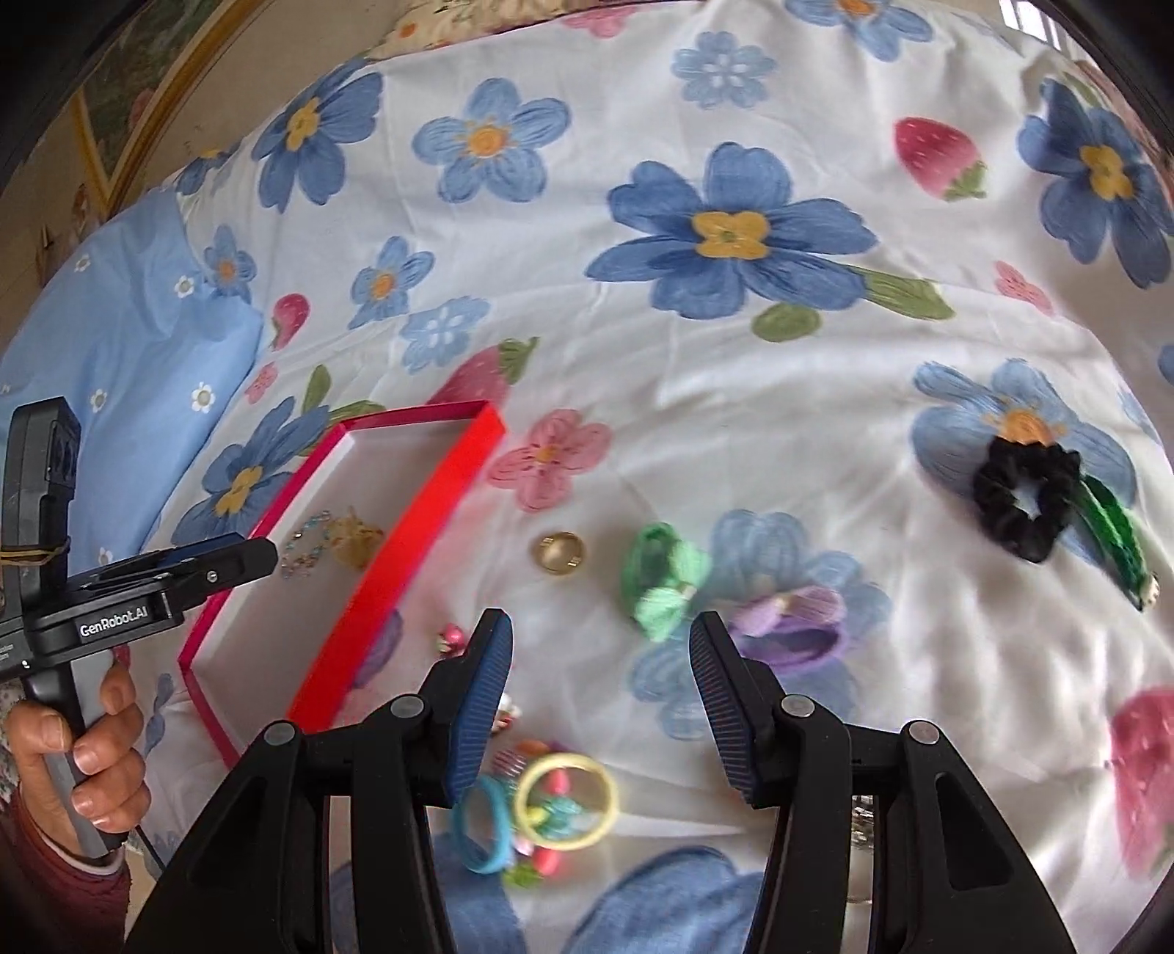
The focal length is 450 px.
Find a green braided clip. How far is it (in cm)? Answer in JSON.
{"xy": [662, 574], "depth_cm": 19.0}
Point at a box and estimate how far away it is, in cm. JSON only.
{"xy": [275, 647], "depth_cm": 25.0}
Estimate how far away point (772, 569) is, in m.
0.187
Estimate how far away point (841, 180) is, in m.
0.334
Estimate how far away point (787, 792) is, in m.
0.060
